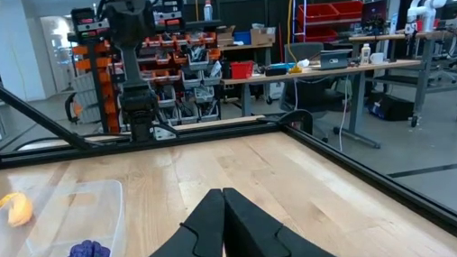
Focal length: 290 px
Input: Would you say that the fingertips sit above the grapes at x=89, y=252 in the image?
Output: Yes.
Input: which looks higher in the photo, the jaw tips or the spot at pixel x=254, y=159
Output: The spot at pixel x=254, y=159 is higher in the photo.
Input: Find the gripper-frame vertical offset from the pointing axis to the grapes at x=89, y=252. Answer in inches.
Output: The gripper's vertical error to the grapes at x=89, y=252, expressed in its own frame, is 5.8 in down.
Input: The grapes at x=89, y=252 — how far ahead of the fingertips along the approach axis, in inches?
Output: The approach depth from the fingertips to the grapes at x=89, y=252 is about 5.8 in.
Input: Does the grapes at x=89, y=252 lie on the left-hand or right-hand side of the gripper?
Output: In this image, the grapes at x=89, y=252 sits on the gripper's left.
